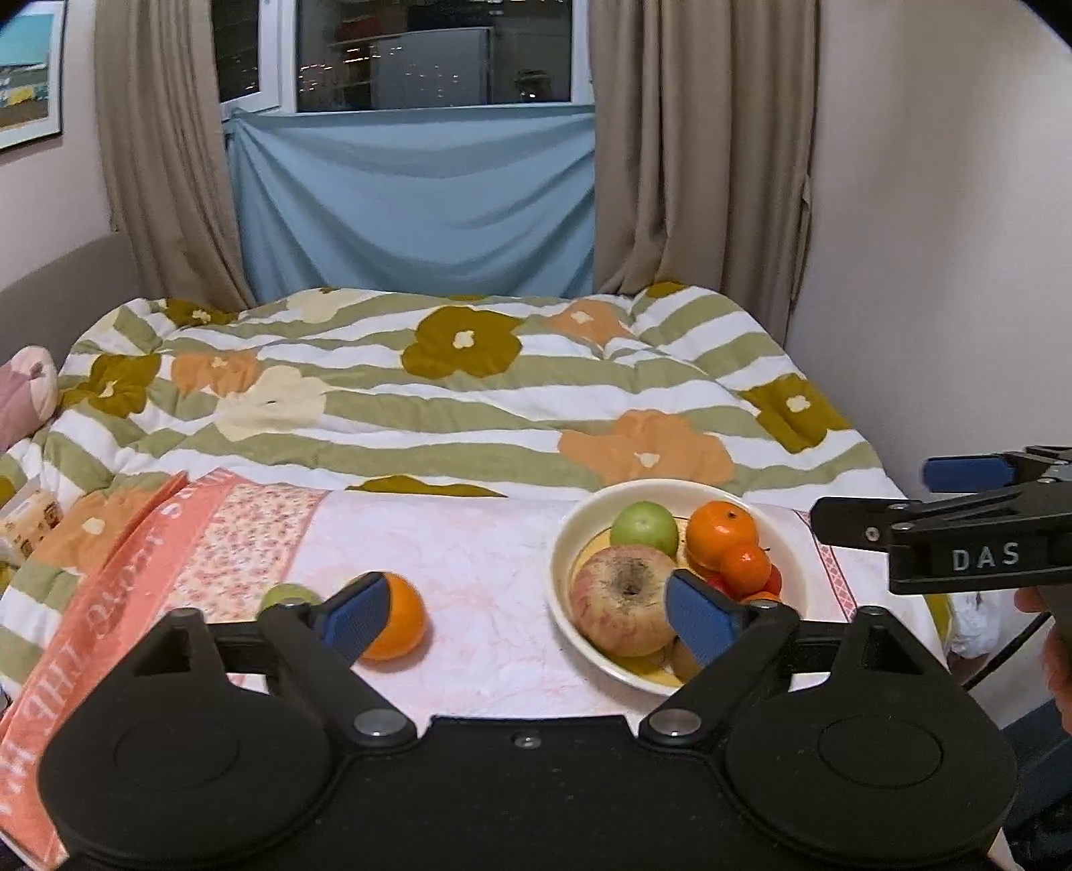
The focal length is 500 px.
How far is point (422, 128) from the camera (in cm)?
119.9
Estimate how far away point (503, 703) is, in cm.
28.8
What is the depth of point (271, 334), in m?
1.120
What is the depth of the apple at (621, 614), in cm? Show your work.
True size ≈ 6.7 cm
Opposite edges: (620, 655), (623, 545)
Apparent size = √((623 - 620)² + (655 - 545)²) = 110 px
Distance from the camera = focal length × true size / apparent size = 500 × 6.7 / 110 = 30.5 cm
